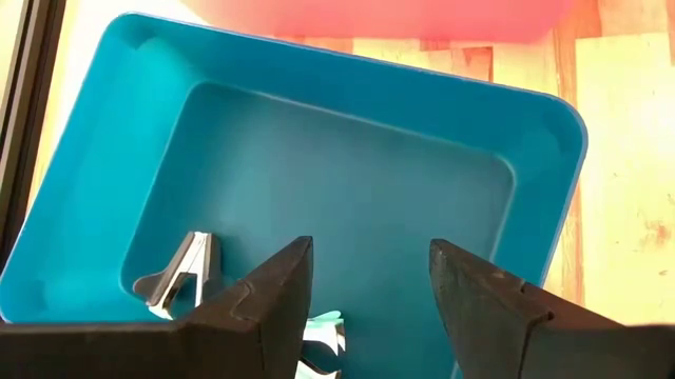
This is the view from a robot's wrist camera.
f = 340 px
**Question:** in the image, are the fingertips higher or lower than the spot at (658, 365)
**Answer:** Higher.

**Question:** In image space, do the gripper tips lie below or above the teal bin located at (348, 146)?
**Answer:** Below.

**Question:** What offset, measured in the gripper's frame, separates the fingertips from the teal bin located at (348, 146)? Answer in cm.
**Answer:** 0.5 to the left, 1.0 up, 11.0 forward

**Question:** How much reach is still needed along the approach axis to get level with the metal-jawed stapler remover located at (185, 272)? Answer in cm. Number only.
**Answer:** 8.2

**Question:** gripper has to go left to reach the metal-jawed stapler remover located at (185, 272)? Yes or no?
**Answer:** Yes.

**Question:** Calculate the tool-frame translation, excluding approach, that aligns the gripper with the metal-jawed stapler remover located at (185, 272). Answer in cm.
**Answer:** 10.5 to the left, 6.1 down

